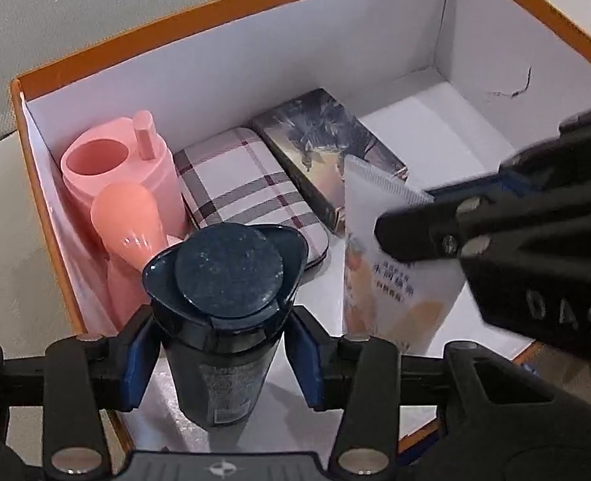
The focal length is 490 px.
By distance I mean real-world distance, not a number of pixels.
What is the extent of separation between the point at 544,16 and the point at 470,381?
242 millimetres

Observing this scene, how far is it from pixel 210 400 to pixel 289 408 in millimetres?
80

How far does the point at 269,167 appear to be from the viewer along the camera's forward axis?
290 mm

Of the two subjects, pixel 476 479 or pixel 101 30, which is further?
pixel 101 30

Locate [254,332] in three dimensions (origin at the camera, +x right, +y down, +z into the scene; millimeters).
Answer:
(-9, 22, 116)

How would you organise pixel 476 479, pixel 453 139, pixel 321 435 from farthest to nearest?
pixel 453 139
pixel 321 435
pixel 476 479

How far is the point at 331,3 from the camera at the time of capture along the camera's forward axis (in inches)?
10.61

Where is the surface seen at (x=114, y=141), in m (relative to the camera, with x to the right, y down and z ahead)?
(-0.089, -0.049, 0.228)

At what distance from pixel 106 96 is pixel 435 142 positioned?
21.5cm

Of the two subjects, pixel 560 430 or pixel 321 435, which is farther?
pixel 321 435

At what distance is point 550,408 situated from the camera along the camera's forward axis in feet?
0.243

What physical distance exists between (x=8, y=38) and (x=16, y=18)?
1.8cm

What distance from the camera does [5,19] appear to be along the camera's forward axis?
314mm

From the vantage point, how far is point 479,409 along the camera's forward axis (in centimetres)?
7.7

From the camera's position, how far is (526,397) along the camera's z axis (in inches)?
3.28

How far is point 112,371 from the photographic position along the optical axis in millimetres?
96

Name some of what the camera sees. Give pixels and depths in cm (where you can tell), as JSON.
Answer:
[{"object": "upright dark bottle", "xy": [223, 289], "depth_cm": 11.5}, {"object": "white tube", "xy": [390, 269]}]

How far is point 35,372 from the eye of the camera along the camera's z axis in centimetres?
8.8
